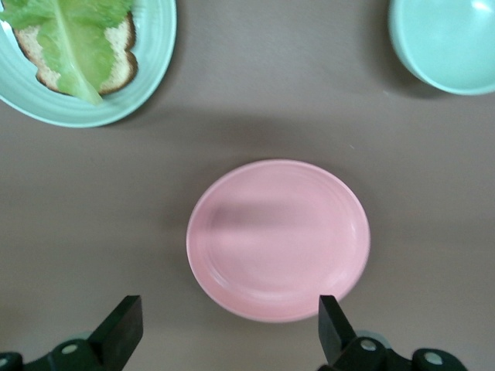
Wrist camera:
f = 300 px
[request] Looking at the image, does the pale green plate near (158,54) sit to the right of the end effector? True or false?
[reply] false
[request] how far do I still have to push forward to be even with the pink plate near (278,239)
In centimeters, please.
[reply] 18.0 cm.
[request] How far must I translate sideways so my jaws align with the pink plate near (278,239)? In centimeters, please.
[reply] 4.3 cm right to line up with the pink plate near (278,239).
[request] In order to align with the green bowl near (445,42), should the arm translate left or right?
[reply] I'm going with right.
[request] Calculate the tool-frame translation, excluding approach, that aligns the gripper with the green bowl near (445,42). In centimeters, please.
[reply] Aligning the claw with the green bowl near (445,42) in the tool frame takes 18.9 cm right and 18.6 cm up.
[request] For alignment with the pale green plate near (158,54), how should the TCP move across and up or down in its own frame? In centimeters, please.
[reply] The alignment correction needed for the pale green plate near (158,54) in the gripper's frame is 7.3 cm left and 17.5 cm up.
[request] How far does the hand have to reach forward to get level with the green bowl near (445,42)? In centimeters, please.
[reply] 12.6 cm or so.
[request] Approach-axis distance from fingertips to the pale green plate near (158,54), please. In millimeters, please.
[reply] Still 123 mm.
